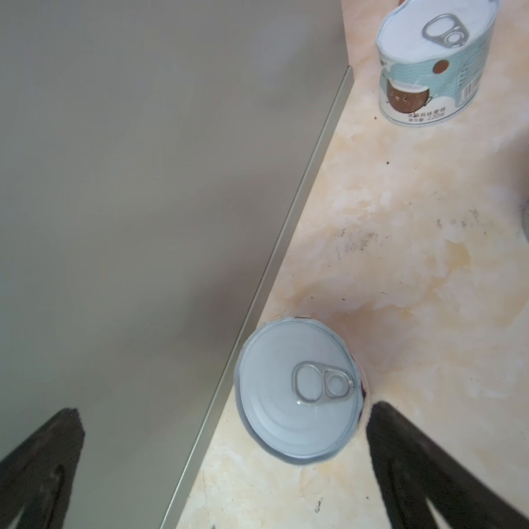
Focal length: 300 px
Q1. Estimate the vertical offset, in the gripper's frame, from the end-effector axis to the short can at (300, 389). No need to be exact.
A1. Move the gripper 0.06 m down.

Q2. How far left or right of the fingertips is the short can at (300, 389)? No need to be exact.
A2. I'd say 0.05 m right.

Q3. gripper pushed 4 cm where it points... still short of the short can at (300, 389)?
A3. Yes

